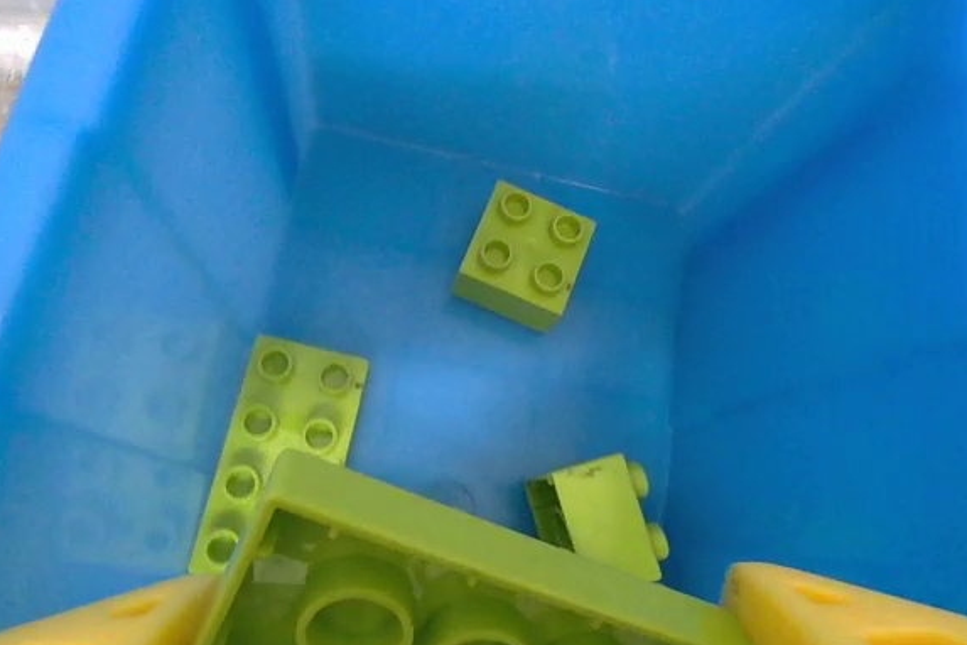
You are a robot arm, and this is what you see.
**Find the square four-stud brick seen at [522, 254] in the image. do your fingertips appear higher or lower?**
Lower.

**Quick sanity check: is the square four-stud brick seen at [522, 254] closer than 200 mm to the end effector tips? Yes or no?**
Yes.

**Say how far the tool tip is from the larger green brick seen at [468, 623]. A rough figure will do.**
16 mm.

